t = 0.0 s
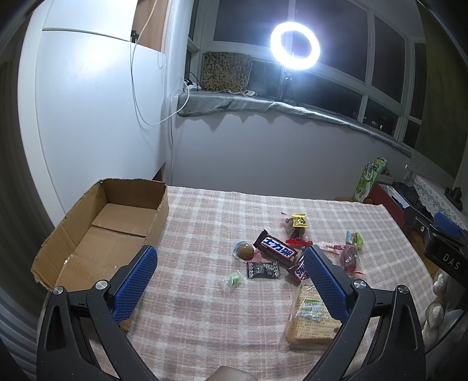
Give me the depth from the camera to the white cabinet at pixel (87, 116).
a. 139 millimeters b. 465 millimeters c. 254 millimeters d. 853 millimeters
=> c.
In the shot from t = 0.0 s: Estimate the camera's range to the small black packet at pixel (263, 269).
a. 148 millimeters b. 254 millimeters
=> b.
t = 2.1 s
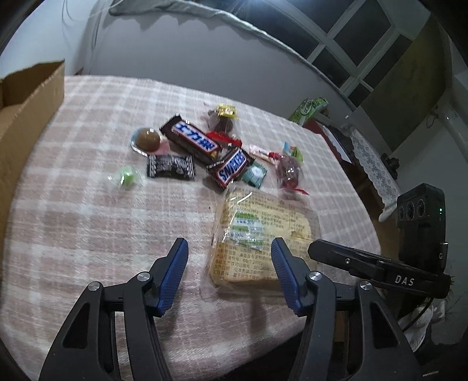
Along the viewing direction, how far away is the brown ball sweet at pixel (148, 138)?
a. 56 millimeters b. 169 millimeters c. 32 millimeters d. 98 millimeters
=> b.
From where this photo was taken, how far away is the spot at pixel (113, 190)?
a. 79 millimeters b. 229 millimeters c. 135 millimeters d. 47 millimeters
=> c.
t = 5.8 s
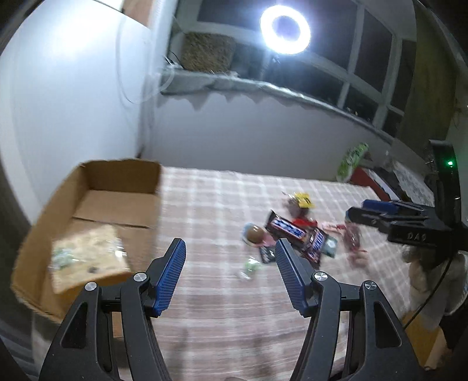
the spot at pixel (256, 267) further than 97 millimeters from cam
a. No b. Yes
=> b.
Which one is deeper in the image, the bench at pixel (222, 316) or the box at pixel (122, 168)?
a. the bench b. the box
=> b.
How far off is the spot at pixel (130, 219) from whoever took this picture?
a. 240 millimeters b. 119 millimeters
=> a.
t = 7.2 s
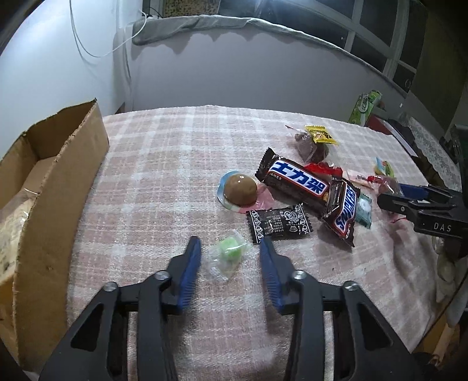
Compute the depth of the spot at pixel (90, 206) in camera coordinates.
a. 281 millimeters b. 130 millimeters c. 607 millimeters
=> b.
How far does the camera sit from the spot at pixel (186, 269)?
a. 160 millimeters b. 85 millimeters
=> b.
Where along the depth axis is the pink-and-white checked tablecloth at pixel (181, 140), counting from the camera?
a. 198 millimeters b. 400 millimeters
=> a.
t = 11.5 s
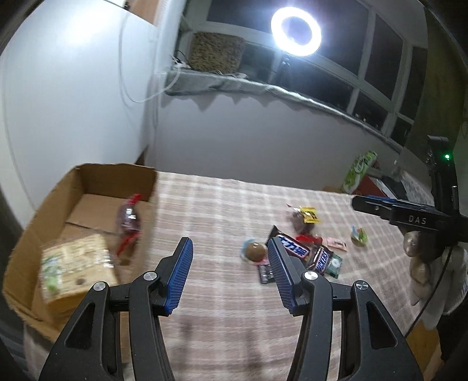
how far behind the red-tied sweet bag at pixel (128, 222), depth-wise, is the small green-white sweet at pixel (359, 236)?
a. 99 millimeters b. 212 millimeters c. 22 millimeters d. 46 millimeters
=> a.
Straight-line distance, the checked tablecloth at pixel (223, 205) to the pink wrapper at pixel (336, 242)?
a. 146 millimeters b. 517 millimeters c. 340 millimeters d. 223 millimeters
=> d.
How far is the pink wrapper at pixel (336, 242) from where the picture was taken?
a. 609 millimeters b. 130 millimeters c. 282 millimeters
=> c.
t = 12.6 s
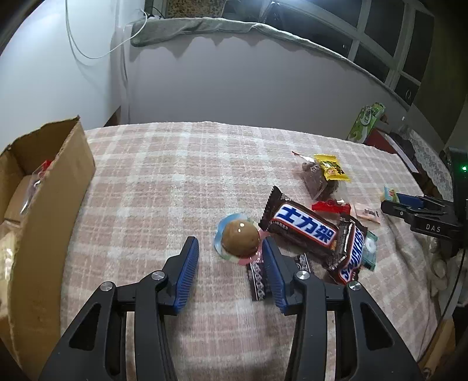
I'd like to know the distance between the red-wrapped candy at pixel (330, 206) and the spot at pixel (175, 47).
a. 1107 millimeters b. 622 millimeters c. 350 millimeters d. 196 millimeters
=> b.
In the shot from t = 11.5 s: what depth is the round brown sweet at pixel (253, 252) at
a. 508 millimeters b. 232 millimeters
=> b.
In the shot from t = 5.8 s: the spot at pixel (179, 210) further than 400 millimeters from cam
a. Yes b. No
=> b.
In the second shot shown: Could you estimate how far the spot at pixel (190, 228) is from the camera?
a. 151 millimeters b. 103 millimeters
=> a.
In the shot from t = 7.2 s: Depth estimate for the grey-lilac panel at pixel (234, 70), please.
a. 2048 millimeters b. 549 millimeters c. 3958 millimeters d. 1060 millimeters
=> b.
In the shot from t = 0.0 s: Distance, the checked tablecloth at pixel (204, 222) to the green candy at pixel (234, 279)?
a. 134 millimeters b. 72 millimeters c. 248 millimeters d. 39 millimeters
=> a.
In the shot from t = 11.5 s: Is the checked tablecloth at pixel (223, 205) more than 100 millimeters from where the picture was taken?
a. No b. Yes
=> b.
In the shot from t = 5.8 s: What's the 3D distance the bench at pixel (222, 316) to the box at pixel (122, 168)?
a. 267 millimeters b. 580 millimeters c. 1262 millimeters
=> a.
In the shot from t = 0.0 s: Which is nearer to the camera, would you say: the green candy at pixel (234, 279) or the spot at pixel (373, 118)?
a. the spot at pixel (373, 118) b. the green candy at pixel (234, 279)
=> b.
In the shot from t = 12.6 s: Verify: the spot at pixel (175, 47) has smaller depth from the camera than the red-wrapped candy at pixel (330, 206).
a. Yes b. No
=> b.
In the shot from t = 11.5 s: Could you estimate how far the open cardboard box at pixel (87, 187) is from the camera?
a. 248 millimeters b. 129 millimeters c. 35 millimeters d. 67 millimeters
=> a.
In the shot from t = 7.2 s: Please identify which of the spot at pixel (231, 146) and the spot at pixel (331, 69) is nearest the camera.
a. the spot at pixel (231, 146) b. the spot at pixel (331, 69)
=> a.
